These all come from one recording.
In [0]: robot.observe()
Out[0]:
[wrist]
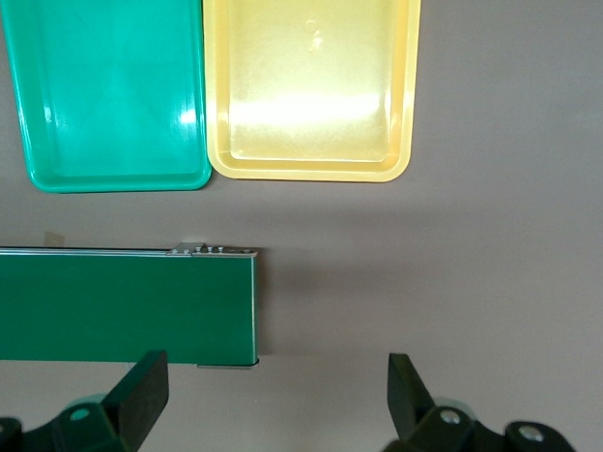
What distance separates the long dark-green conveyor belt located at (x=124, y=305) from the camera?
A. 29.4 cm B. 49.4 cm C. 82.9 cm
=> B
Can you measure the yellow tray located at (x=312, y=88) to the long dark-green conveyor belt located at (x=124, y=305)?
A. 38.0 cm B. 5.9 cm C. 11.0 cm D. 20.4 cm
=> A
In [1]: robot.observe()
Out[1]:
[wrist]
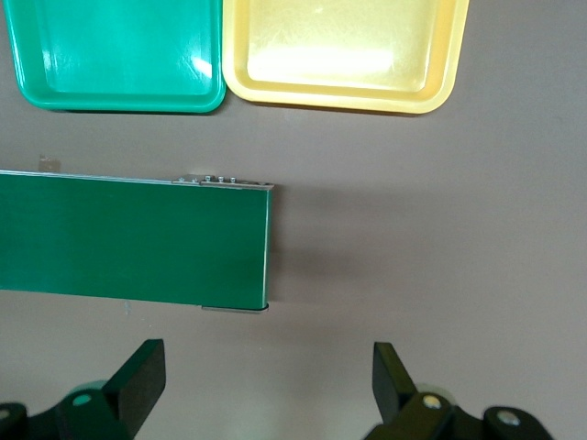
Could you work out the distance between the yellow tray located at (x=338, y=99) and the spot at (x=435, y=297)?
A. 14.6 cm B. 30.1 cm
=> B
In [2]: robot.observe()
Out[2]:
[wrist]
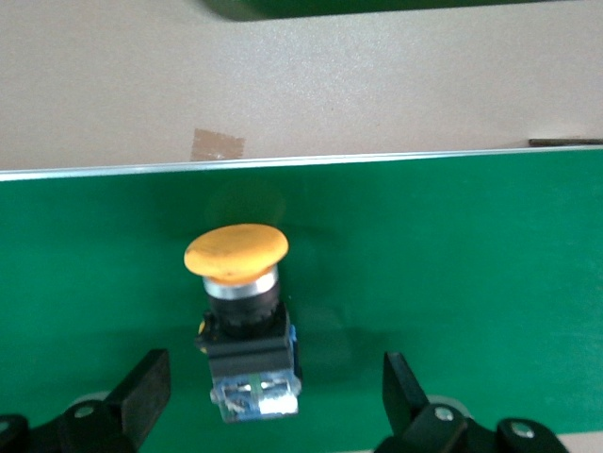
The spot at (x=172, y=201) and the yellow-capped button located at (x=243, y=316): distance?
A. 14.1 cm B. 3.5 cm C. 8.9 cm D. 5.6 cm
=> D
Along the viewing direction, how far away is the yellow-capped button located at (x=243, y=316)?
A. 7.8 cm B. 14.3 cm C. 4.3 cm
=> B
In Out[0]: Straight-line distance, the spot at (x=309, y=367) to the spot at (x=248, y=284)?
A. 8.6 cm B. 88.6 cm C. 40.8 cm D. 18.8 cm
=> D
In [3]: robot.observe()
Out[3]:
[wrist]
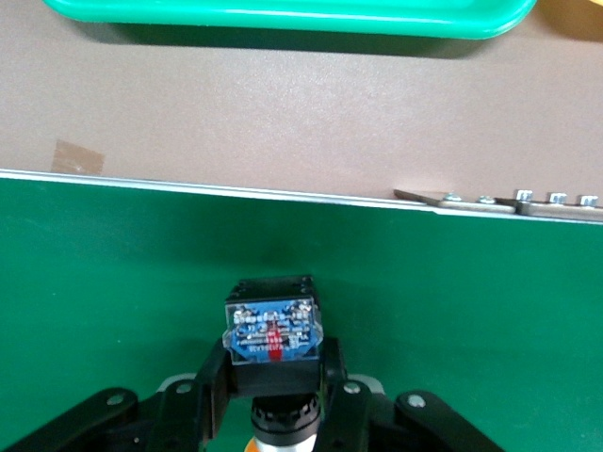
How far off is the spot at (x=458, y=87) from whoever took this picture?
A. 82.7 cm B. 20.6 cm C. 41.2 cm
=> B
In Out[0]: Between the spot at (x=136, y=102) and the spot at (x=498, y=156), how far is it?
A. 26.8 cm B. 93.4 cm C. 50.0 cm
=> C
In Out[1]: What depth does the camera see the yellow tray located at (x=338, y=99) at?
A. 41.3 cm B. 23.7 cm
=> A
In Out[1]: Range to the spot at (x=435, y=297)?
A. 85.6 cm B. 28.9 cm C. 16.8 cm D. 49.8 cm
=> D
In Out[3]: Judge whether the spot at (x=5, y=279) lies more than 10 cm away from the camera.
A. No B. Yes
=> B
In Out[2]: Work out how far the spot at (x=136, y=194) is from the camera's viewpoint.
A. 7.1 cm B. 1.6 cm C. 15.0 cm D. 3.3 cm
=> C
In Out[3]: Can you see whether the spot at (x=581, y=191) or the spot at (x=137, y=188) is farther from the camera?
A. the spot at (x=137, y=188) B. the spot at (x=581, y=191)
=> B
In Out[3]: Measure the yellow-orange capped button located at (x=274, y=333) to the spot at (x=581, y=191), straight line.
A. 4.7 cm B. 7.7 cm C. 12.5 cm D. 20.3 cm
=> D
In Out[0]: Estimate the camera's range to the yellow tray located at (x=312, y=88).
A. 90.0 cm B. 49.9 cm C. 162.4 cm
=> B
